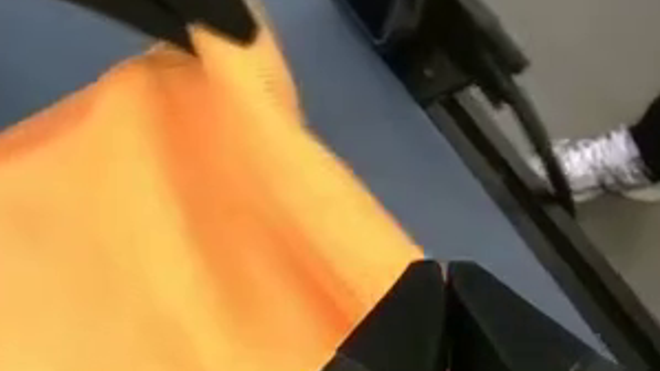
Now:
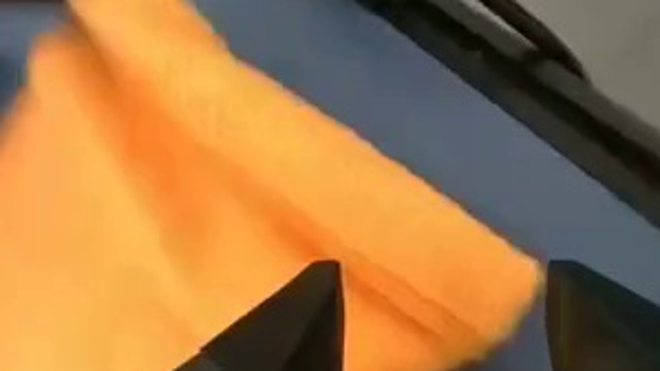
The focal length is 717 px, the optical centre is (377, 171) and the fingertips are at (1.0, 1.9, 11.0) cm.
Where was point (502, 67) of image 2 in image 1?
[521, 196]
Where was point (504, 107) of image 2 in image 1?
[519, 231]
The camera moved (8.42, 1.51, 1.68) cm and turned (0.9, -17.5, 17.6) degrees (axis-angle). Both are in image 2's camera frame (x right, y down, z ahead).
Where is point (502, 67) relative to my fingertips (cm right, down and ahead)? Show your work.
In image 1: (521, 196)
Lens distortion: small
Without the rotation = (521, 196) rotated by (-0.9, 17.5, -17.6) degrees = (771, 124)
Disparity in x = 771 - 502 = 269 px
Pixels from centre = 771 - 377 = 394 px
Depth = (focal length × move right - pixels from centre × move ahead) / disparity = (717 × 8.42 - 394 × 1.68) / 269 = (6037.14 - 661.92) / 269 = 5375.22 / 269 = 20.0 cm
Right of the camera = (x - centre x) × depth / focal length = (502 - 377) × 20.0 / 717 = 3.5 cm
Down from the camera = (y - centre y) × depth / focal length = (67 - 171) × 20.0 / 717 = -2.9 cm
Offset = (right, down, depth) - fingertips = (3.5, -2.9, 20.0) - (1.0, 1.9, 11.0) = (2.5, -4.8, 9.0) cm
Between the fingers? no
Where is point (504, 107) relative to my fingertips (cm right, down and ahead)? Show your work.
In image 1: (519, 231)
Lens distortion: small
Without the rotation = (519, 231) rotated by (-0.9, 17.5, -17.6) degrees = (782, 162)
Disparity in x = 782 - 504 = 278 px
Pixels from centre = 782 - 377 = 405 px
Depth = (focal length × move right - pixels from centre × move ahead) / disparity = (717 × 8.42 - 405 × 1.68) / 278 = (6037.14 - 680.4) / 278 = 5356.74 / 278 = 19.3 cm
Right of the camera = (x - centre x) × depth / focal length = (504 - 377) × 19.3 / 717 = 3.4 cm
Down from the camera = (y - centre y) × depth / focal length = (107 - 171) × 19.3 / 717 = -1.7 cm
Offset = (right, down, depth) - fingertips = (3.4, -1.7, 19.3) - (1.0, 1.9, 11.0) = (2.4, -3.6, 8.3) cm
Between the fingers? no
